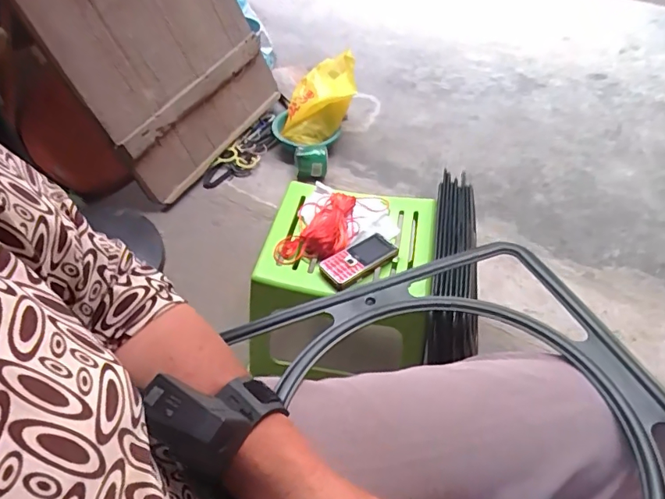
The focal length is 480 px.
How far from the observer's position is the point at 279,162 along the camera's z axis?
4.959ft

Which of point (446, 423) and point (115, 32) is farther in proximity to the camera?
point (115, 32)

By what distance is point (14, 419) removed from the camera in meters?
0.181

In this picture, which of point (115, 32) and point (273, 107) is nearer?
point (115, 32)

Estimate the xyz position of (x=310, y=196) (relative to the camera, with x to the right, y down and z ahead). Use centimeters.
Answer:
(-4.2, -9.9, 90.6)

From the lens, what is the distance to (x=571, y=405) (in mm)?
342

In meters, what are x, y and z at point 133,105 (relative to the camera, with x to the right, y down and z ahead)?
(-0.494, -0.358, 1.199)

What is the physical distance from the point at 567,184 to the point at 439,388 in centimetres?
127.1

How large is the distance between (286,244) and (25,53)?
86.9 cm

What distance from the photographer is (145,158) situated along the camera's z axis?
1.242 m

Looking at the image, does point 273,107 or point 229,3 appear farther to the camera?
point 273,107

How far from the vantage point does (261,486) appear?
0.282m

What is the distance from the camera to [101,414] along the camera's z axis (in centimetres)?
21.3

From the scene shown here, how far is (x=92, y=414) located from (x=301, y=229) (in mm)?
635

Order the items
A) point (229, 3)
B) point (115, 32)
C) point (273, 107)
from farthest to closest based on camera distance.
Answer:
point (273, 107), point (229, 3), point (115, 32)

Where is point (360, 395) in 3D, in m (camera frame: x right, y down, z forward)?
(0.021, 0.110, 0.361)

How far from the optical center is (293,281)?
754mm

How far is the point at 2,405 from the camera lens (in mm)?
180

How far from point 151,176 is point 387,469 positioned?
110.6 cm

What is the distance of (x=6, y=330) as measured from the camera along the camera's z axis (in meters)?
0.198

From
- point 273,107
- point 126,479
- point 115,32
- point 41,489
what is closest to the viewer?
point 41,489

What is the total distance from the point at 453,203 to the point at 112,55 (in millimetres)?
904

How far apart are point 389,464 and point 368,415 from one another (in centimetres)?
3.5
